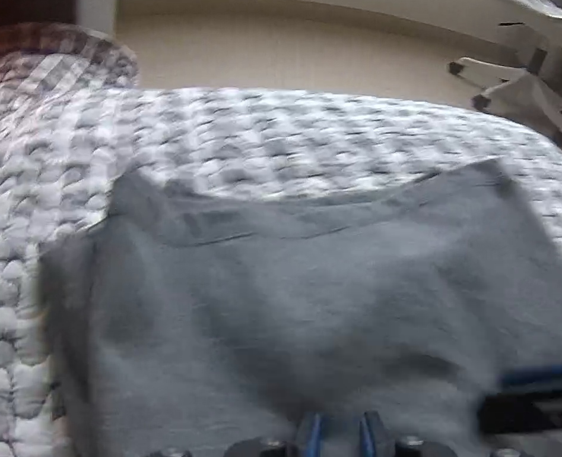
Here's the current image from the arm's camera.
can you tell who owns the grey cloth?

No, the photo doesn't show who it belongs to.

Need depth of the point at (x=361, y=213) from the camera. In centimetres, please. Use a full sentence.

The point at (x=361, y=213) appears at a camera distance of 25.3 centimeters.

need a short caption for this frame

A grey cloth lying on a textured grey-and-white cover, seen from just above a gripper.

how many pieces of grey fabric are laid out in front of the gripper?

There's one.

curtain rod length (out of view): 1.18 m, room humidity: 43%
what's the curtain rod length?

1.18 m

